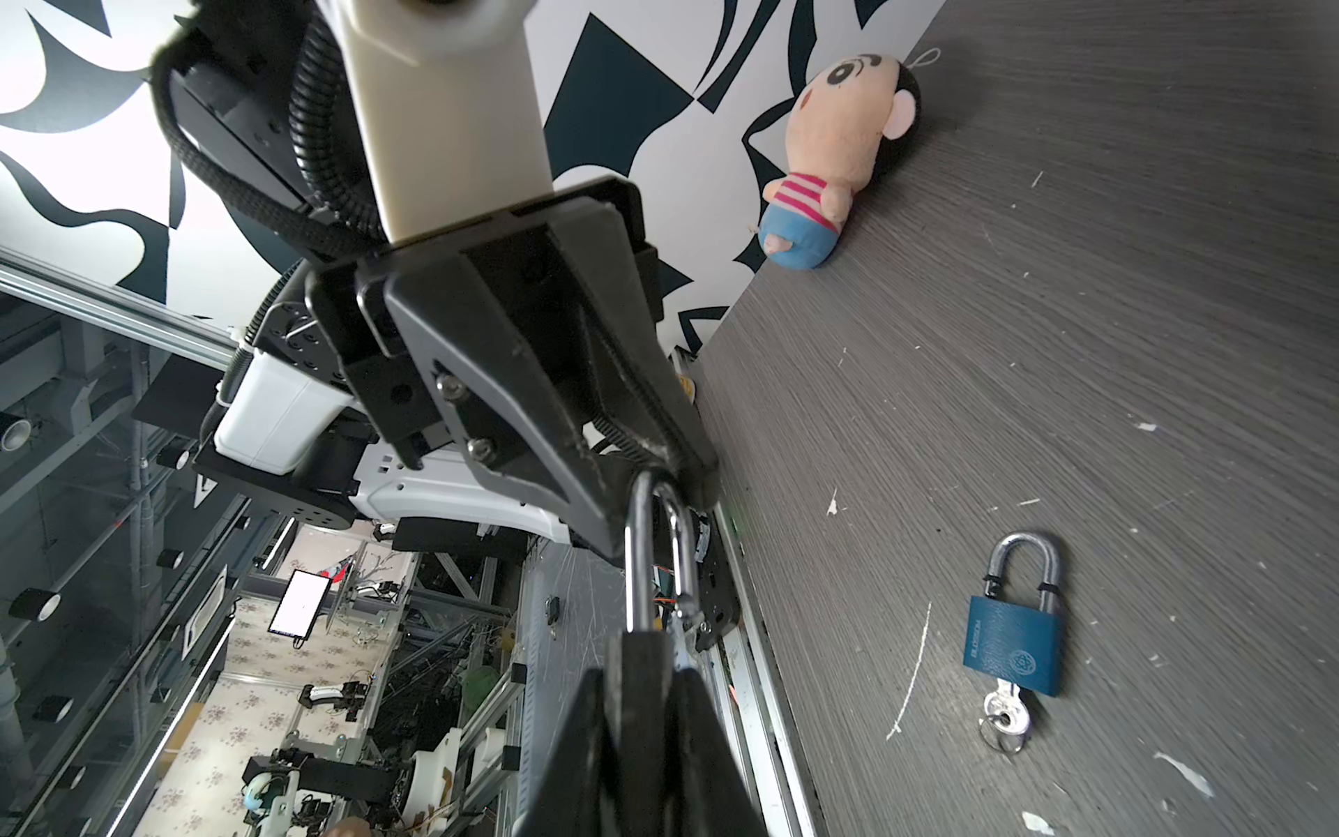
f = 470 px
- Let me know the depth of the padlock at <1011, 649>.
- Approx. 22.6 cm
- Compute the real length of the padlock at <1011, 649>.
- Approx. 7.1 cm
